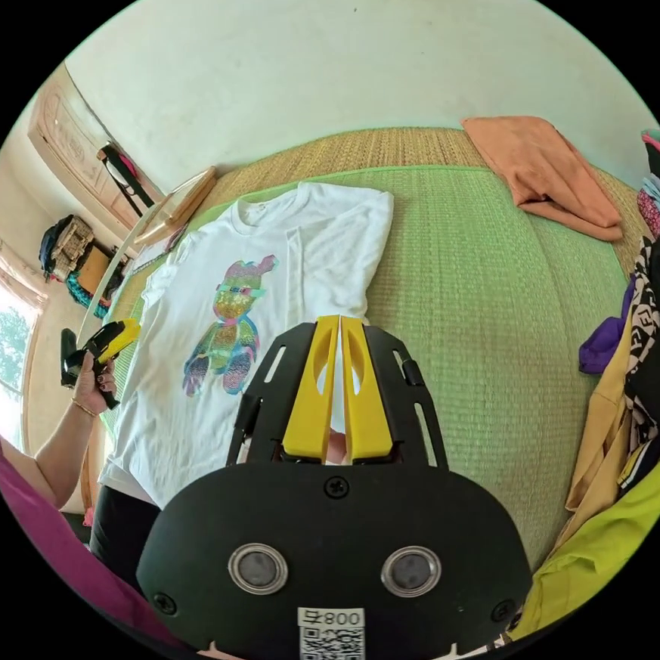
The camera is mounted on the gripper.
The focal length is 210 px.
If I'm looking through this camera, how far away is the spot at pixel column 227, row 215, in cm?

43.4

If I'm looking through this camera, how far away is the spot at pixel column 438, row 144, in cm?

32.7

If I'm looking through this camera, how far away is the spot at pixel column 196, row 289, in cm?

37.7

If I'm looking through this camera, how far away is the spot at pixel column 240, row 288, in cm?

32.6

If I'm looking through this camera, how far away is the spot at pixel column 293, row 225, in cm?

34.3

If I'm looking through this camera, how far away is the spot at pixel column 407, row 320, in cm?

22.1

